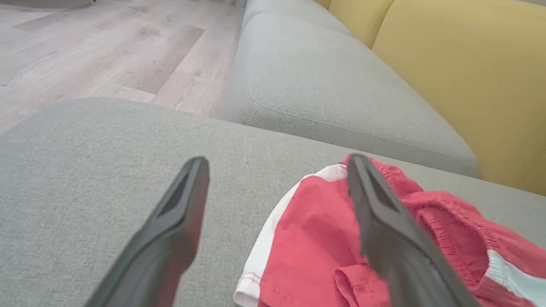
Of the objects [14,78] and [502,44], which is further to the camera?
[14,78]

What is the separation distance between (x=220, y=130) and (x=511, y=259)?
336 mm

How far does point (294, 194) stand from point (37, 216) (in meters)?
0.209

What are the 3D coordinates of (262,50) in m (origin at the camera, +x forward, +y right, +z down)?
(0.947, -0.026, -0.280)

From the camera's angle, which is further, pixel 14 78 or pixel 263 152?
pixel 14 78

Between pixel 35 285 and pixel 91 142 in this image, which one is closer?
pixel 35 285

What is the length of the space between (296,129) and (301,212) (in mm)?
368

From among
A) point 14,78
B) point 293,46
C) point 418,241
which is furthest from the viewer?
point 14,78

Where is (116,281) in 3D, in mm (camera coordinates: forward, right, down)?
(67, -29, 24)

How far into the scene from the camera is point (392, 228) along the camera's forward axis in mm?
77

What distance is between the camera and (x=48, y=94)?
1114 mm

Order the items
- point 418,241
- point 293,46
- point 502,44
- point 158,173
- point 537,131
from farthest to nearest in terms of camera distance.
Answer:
point 293,46 > point 502,44 > point 537,131 > point 158,173 > point 418,241

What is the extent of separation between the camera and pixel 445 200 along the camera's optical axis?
0.314m

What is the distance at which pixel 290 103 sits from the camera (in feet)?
2.264

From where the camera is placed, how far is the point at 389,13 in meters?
1.544

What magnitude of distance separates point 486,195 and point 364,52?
2.904ft

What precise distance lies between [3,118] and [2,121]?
1.8cm

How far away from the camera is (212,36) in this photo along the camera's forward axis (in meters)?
2.262

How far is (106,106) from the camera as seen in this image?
0.447m

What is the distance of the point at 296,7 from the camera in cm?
189.2

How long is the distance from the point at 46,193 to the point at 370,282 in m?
0.268

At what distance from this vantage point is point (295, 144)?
1.569 ft

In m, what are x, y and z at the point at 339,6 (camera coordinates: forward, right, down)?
(2.391, 0.464, -1.021)
